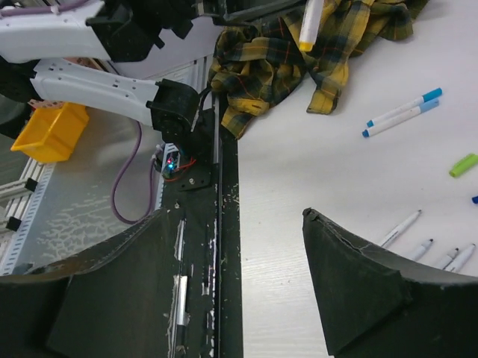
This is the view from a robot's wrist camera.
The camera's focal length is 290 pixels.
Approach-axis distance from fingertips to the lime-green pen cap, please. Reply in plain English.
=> Depth-wise, along the approach, the lime-green pen cap lies in front of the fingers by 7.0 in.
